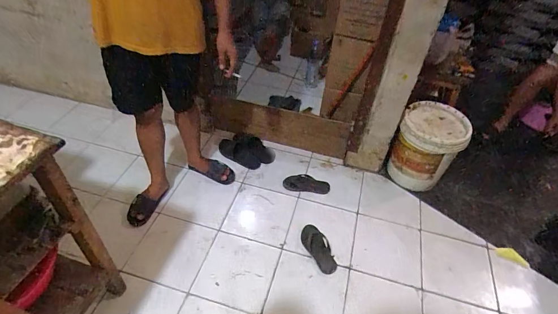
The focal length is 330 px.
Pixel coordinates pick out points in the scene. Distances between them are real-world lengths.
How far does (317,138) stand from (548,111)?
1.375 meters

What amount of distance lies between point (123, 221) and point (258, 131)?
806mm

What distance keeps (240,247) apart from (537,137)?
191.7cm

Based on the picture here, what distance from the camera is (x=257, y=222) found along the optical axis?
1549mm

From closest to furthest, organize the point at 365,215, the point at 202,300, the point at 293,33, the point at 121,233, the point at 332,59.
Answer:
the point at 202,300
the point at 121,233
the point at 365,215
the point at 332,59
the point at 293,33

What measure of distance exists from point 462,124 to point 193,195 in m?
1.296

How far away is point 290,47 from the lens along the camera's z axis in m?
2.369

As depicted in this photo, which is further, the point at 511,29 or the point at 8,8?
the point at 511,29

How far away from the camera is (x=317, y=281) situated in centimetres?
132.9

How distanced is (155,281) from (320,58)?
1638mm

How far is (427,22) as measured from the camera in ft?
4.175

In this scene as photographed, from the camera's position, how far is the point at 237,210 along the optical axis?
158.8 centimetres

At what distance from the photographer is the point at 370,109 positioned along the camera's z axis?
1.565 meters

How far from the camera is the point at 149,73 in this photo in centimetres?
115.8

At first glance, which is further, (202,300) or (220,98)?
(220,98)

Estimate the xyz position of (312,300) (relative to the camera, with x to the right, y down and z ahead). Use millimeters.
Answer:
(128, 553, 1280)

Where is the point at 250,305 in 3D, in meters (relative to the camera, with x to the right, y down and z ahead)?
(-0.109, 0.565, 1.262)

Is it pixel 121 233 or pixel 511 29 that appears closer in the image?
pixel 121 233

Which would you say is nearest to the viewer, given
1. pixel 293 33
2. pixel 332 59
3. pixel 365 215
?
pixel 365 215

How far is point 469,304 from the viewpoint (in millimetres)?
1306

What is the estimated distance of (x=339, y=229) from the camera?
153.6cm

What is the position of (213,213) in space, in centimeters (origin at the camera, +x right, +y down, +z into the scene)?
(-30.8, 26.5, 156.3)

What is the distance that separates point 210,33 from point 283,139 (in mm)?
816
